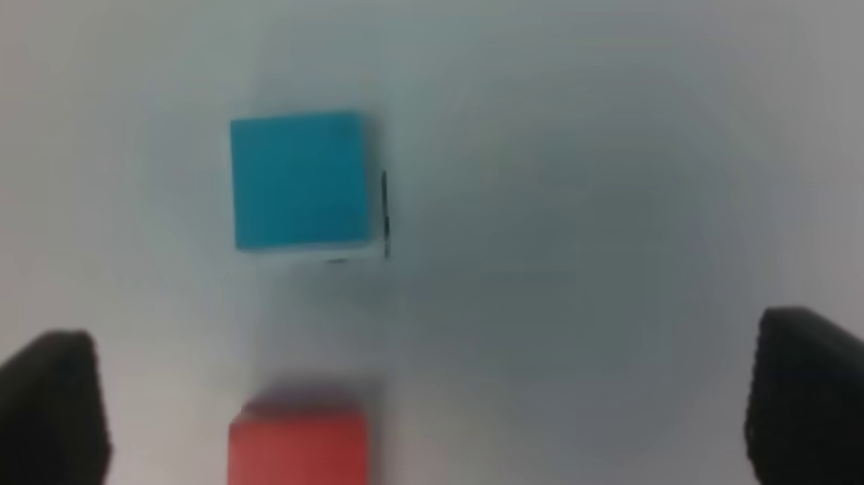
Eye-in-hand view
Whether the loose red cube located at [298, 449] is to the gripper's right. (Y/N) N.
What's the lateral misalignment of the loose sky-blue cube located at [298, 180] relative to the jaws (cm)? Left by 2.5 cm.
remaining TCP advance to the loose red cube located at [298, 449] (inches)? Approx. 4.1 in.
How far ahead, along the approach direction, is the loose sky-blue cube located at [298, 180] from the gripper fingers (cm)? Approx. 14.6 cm.
